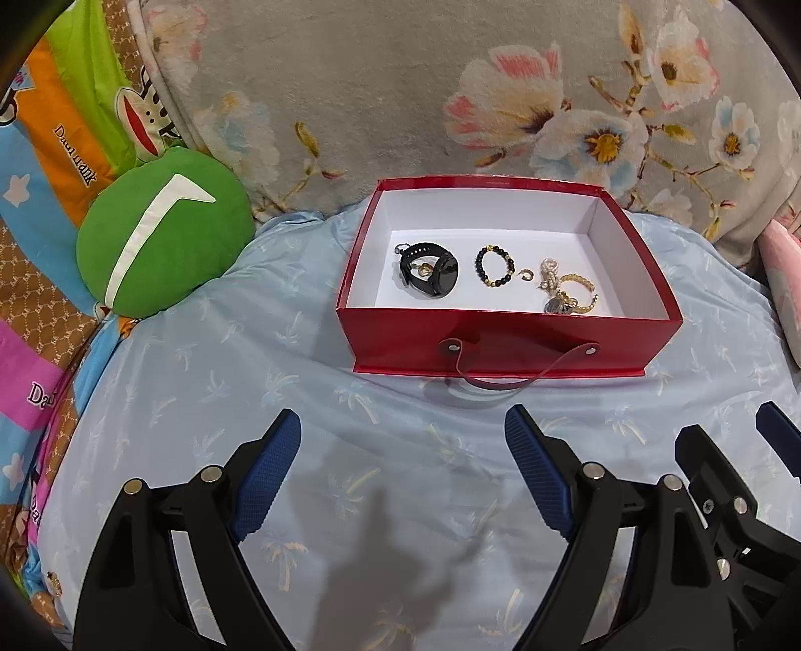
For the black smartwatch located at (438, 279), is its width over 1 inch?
yes
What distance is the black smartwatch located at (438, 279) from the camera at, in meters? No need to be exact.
about 0.34 meters
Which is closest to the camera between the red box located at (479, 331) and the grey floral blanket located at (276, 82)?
the red box
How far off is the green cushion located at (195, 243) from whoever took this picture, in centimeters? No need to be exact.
about 43 centimeters
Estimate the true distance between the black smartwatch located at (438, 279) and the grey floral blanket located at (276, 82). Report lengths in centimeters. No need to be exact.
about 38 centimeters
